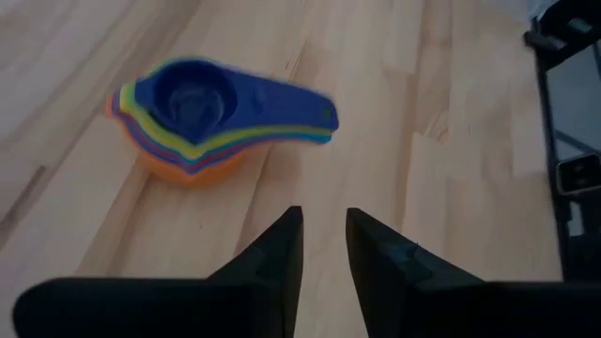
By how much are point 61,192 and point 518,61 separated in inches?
22.16

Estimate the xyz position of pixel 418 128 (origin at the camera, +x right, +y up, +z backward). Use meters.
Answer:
(0.126, 0.048, -0.330)

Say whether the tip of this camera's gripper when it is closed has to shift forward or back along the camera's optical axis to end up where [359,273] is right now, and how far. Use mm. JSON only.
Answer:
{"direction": "back", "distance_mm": 19}

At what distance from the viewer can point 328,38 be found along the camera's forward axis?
13.21 inches

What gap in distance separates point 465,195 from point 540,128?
18.5 cm

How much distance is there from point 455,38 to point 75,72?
43.7 centimetres

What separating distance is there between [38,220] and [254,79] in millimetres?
170

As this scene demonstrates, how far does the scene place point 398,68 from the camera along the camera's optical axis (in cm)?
35.4

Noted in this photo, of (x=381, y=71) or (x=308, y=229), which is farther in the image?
(x=381, y=71)

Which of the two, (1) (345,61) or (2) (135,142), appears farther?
(1) (345,61)

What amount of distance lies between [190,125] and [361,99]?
0.633ft

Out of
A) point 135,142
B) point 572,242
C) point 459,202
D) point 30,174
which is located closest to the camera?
point 135,142

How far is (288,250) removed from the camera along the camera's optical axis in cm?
7.1

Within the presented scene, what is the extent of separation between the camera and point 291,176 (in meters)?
0.264

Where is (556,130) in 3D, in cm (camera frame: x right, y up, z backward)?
(34.7, 5.6, -41.0)

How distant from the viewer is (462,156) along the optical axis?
33.6 centimetres

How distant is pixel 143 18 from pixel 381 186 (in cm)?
26.9

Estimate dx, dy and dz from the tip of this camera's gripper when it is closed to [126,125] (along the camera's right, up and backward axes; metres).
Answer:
(-0.115, 0.047, -0.070)

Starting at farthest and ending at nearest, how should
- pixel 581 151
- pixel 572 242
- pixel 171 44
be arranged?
pixel 581 151 > pixel 572 242 > pixel 171 44

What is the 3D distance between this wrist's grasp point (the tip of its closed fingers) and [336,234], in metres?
0.154

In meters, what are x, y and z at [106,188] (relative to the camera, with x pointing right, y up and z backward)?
(-0.141, -0.012, -0.217)

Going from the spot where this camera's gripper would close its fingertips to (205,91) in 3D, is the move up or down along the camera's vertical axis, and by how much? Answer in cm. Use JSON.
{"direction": "up", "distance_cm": 7.2}

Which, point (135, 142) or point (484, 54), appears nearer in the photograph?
point (135, 142)

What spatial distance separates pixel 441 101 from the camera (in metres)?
0.357

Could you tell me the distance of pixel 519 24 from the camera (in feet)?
1.565

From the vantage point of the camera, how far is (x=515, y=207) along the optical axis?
1.096 ft

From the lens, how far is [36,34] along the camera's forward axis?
9.42 inches
